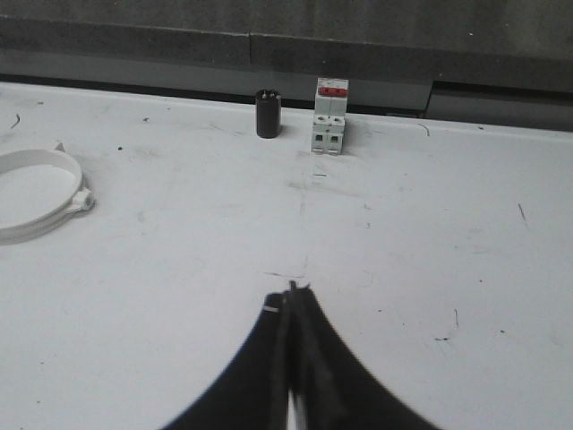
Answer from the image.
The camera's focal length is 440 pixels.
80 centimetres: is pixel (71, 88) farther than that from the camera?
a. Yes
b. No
b

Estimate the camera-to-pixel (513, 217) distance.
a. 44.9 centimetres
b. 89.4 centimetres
a

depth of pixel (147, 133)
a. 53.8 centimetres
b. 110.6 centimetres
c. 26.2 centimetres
a

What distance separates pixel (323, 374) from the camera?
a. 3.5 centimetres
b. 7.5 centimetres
b

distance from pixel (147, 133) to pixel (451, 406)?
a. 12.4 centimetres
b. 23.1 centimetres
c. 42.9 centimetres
c

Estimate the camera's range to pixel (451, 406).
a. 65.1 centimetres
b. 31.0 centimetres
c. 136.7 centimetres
b

